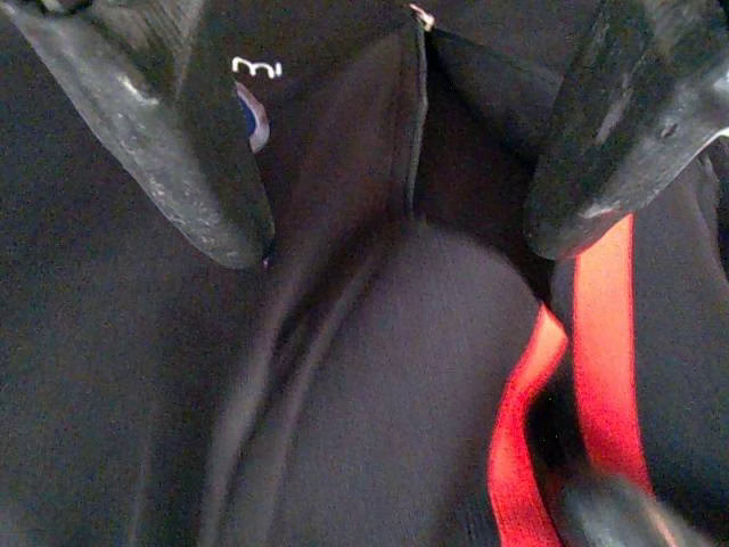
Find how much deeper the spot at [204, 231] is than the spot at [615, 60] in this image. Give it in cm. 2.1 cm
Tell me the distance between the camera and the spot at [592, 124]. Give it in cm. 6.9 cm
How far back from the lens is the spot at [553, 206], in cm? 8.5 cm
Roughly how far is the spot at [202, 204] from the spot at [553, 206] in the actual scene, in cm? 6.3 cm
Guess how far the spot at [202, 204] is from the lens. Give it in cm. 7.3 cm
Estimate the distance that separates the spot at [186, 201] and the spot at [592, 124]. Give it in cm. 6.3 cm
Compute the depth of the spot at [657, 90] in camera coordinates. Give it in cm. 5.8 cm
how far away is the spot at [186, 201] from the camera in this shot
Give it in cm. 7.0 cm
